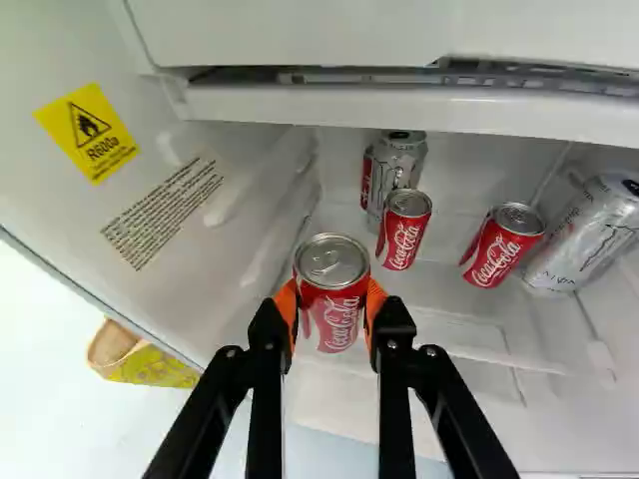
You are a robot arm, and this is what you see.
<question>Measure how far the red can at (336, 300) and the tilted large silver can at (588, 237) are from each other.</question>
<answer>My estimate is 26 cm.</answer>
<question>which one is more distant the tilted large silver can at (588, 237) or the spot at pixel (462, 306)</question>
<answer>The spot at pixel (462, 306) is further away.</answer>
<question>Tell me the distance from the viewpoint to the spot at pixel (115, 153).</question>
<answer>About 11 cm.</answer>
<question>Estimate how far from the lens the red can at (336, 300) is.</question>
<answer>Approximately 16 cm.</answer>
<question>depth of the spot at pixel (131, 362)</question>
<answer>It's about 45 cm away.</answer>
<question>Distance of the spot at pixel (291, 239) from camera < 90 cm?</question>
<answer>Yes</answer>
